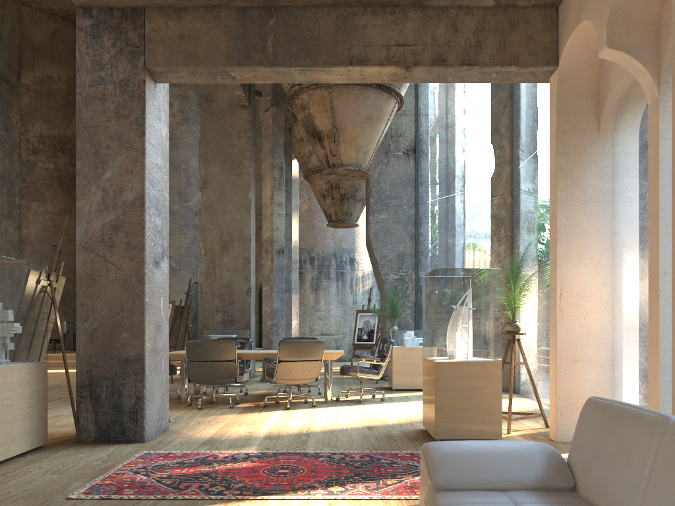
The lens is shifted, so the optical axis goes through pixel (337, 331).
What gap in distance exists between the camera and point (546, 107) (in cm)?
1337

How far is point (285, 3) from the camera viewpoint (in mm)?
5060

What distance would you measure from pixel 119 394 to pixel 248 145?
825 cm

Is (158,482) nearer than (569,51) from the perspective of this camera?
Yes

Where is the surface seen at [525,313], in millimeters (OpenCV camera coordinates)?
(7924, -731, 24391)

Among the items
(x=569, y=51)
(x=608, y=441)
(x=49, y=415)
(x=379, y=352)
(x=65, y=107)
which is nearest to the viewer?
(x=608, y=441)

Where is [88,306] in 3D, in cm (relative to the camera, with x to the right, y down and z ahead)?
(-220, -22, 512)

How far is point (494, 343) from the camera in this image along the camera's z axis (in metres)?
61.2

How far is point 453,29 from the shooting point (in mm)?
5108

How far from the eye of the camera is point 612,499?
6.43 ft

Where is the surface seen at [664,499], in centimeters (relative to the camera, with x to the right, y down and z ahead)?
(94, 49, 167)

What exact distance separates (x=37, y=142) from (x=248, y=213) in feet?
36.8

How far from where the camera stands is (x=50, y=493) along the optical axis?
139 inches

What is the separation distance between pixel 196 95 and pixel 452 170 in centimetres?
1308

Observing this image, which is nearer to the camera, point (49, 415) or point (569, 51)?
point (569, 51)

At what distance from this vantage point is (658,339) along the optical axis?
4.20 metres

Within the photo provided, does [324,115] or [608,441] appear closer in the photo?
[608,441]

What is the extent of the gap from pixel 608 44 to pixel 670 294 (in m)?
1.87

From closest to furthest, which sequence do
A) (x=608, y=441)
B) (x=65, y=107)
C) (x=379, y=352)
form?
1. (x=608, y=441)
2. (x=379, y=352)
3. (x=65, y=107)

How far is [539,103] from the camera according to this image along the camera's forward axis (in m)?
13.3

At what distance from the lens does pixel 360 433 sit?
5.57 meters

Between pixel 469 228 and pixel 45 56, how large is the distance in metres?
24.1

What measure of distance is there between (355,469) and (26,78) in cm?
2020
